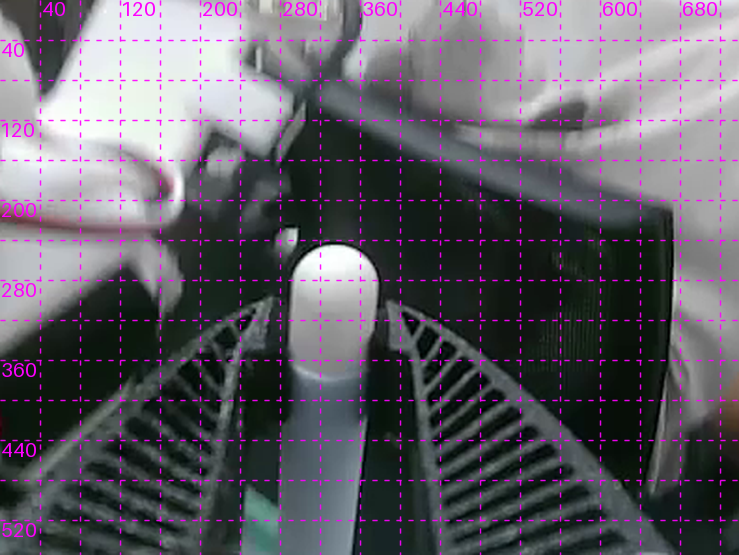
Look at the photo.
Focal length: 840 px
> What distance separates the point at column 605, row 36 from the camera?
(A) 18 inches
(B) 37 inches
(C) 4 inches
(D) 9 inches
A
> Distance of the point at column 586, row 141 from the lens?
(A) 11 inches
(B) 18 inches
B
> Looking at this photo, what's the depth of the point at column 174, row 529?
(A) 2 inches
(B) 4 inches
B
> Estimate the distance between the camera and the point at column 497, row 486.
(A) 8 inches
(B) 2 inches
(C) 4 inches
C
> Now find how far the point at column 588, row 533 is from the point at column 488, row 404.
1 inch
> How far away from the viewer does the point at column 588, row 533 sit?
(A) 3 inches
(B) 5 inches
A
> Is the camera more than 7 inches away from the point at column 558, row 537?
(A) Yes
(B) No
B
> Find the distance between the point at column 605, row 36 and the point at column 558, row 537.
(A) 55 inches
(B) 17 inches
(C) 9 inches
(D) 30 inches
B
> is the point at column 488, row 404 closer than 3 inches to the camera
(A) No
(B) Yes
A
